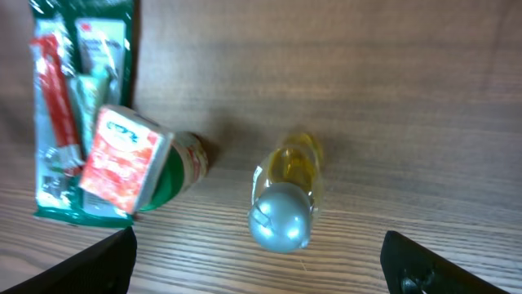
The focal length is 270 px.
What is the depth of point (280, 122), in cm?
28.4
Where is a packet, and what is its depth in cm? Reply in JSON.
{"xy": [131, 146], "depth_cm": 20.1}
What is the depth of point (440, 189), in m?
0.259
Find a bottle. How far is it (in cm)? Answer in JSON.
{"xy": [287, 190], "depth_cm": 13.4}
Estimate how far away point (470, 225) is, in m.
0.258
